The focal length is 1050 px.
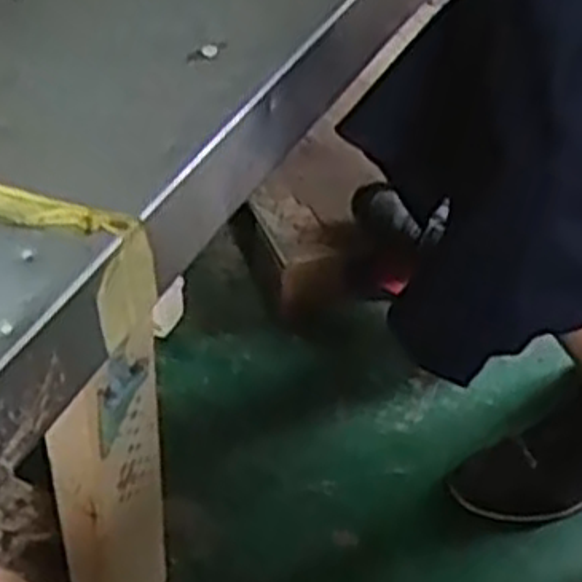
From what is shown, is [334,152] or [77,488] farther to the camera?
[334,152]

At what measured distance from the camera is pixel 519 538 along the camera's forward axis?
117.7 cm

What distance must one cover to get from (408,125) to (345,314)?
0.498 meters

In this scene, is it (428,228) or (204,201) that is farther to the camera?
(428,228)

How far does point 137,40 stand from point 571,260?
451mm

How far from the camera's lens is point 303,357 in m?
1.353

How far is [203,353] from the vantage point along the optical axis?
1.367 metres

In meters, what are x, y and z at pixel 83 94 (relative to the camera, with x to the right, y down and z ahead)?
(-0.109, -0.103, 0.548)

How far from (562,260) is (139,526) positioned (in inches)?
17.25

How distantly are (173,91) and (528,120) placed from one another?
37.1cm

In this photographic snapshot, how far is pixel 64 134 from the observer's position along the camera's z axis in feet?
1.681

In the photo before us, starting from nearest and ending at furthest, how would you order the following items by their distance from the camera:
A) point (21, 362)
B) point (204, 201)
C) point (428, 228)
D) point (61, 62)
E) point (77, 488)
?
1. point (21, 362)
2. point (204, 201)
3. point (61, 62)
4. point (77, 488)
5. point (428, 228)

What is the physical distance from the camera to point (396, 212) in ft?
4.309

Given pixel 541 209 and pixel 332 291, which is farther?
pixel 332 291

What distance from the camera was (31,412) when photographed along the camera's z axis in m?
0.419

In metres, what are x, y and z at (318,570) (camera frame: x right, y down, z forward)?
(0.029, 0.301, 1.119)

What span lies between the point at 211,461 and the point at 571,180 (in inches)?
21.24

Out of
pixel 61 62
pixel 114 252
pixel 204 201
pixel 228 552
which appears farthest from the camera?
pixel 228 552

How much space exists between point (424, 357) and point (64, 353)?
63.4 cm

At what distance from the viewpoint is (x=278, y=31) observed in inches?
23.54

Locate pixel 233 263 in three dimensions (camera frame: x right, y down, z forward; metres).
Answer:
(-0.082, -0.038, 1.487)

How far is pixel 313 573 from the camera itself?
1.115 meters

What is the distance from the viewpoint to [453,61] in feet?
2.709
